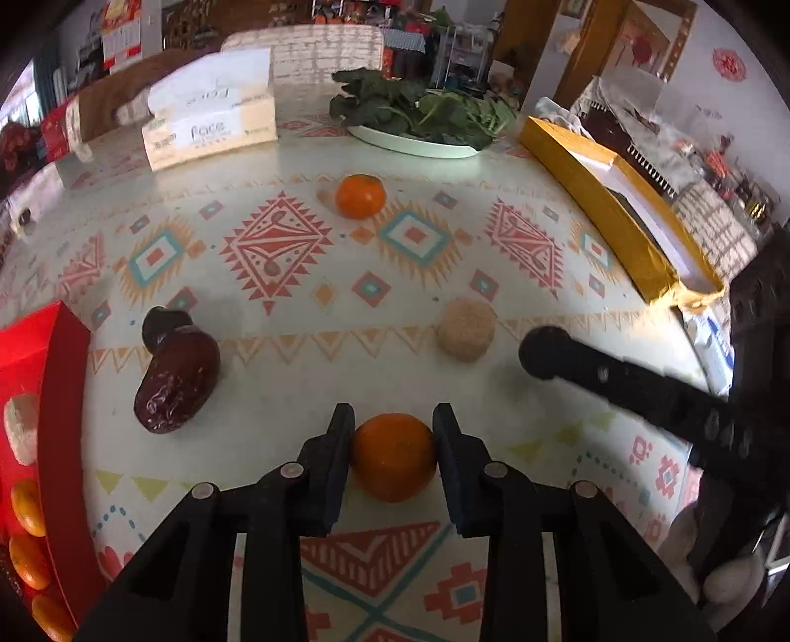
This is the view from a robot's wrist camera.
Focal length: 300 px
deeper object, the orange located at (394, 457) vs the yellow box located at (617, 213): the yellow box
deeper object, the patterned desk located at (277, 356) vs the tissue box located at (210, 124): the tissue box
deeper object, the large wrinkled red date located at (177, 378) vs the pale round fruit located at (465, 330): the pale round fruit
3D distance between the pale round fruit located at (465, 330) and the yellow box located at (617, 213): 23.8cm
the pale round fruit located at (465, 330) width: 2.9cm
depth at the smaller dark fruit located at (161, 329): 11.4cm
